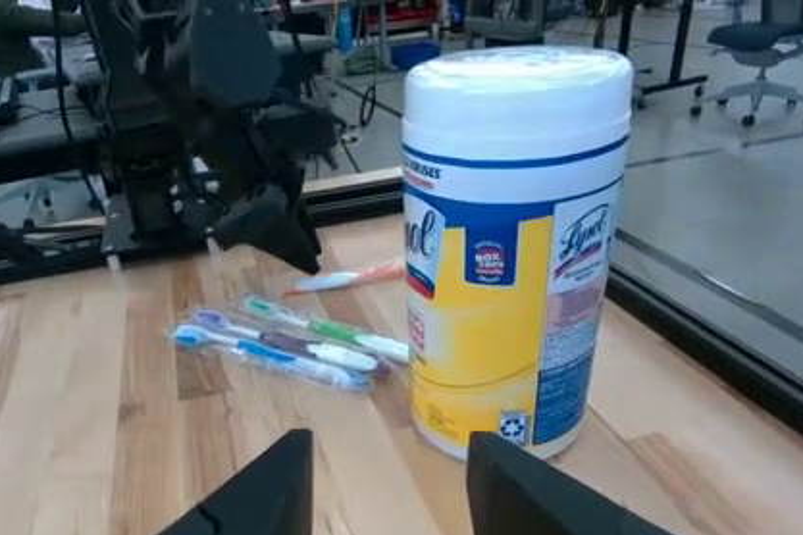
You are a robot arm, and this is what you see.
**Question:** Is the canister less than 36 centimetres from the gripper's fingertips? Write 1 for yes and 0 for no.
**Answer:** 1

